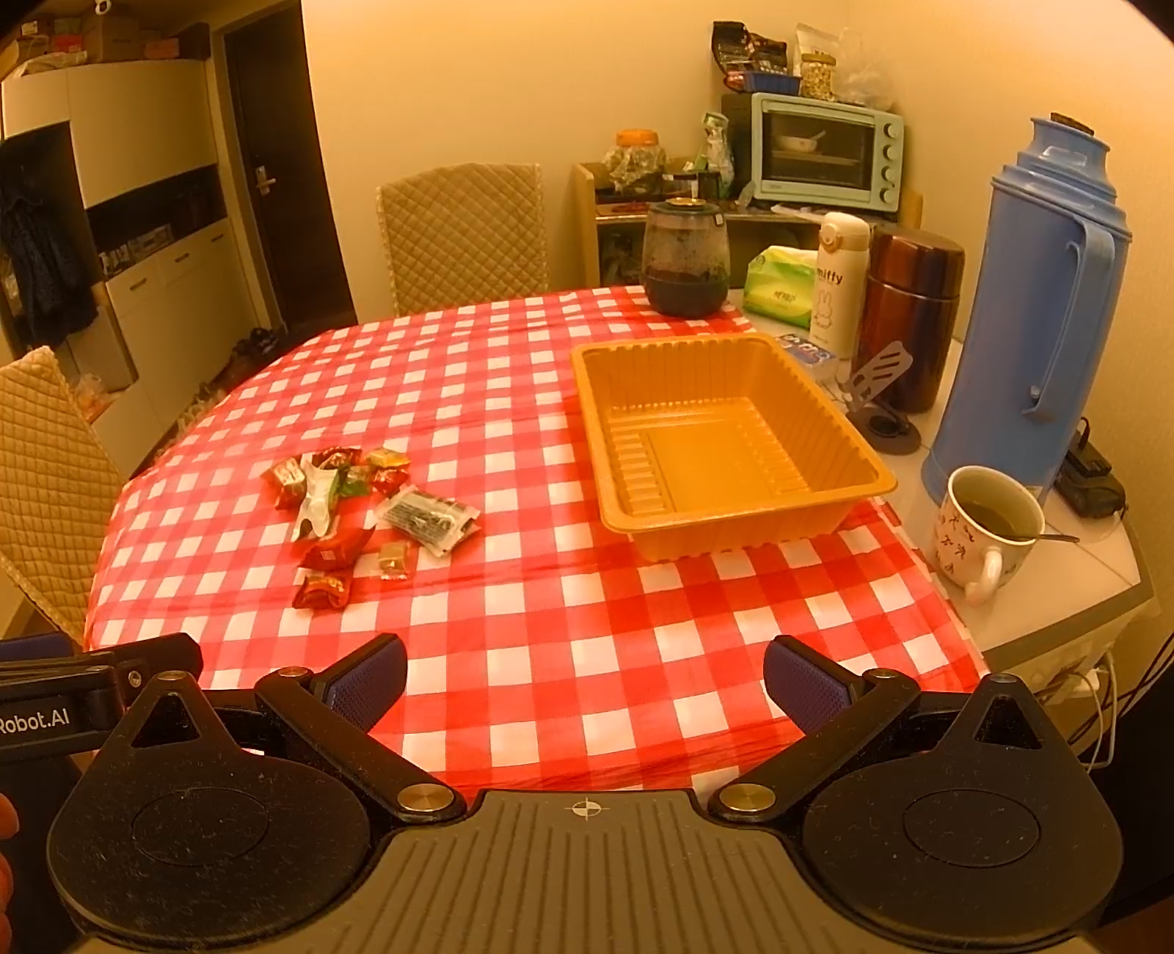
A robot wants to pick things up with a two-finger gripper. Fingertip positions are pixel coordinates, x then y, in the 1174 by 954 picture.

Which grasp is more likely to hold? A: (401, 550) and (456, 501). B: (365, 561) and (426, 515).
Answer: A

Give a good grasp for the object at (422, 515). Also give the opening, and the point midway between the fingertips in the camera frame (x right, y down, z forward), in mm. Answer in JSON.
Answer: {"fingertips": [[378, 544], [445, 493]], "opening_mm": 76, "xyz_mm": [-145, 9, 447]}

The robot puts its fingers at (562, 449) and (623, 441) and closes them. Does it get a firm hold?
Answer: Yes

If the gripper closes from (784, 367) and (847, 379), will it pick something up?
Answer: No

